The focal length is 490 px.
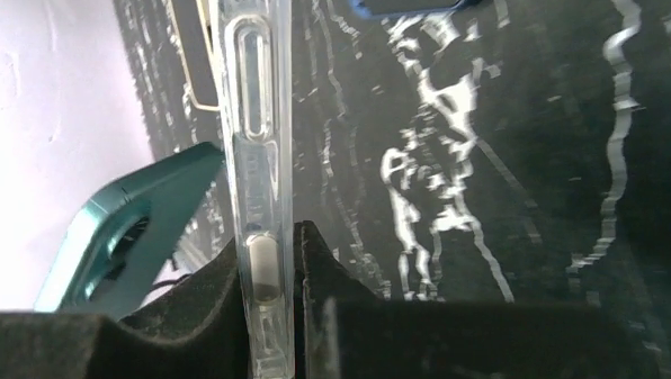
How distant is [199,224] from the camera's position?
591 millimetres

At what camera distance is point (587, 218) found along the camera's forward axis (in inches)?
6.09

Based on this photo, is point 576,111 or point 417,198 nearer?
point 576,111

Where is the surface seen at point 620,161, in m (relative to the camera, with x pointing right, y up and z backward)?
(0.079, 0.008, -0.140)

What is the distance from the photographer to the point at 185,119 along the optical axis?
0.508 metres

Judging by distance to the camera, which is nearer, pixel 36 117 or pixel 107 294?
pixel 107 294

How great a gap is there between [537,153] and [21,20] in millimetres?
686

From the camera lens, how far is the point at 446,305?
0.115 feet

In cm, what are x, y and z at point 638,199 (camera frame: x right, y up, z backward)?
(8.4, -0.3, -14.0)

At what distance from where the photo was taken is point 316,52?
252 mm

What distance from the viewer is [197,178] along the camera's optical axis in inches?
6.29

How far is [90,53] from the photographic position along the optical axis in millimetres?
660

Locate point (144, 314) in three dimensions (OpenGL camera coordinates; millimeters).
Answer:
(-31, -20, -77)

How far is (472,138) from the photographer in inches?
7.21

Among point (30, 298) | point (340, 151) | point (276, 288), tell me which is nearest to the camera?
point (276, 288)

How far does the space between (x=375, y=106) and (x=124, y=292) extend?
0.132 m

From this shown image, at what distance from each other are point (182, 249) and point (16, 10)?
1.303ft

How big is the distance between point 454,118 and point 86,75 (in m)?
0.635

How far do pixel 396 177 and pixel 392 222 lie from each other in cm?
2.7

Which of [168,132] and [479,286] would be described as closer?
[479,286]

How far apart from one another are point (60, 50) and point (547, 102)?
0.678 meters

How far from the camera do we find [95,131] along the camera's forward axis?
68.8 centimetres

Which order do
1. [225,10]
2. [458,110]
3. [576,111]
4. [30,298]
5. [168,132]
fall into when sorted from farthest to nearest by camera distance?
[30,298]
[168,132]
[458,110]
[576,111]
[225,10]
